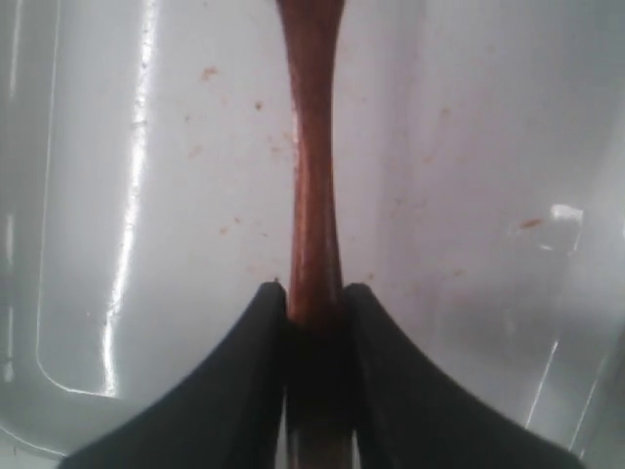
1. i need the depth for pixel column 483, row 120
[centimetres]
14.4 cm.
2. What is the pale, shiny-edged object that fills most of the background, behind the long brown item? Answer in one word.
Tray
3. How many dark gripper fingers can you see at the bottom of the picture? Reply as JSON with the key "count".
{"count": 2}
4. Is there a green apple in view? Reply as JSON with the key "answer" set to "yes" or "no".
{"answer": "no"}
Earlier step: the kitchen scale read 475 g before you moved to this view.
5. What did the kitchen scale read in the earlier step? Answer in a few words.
It read 475 g
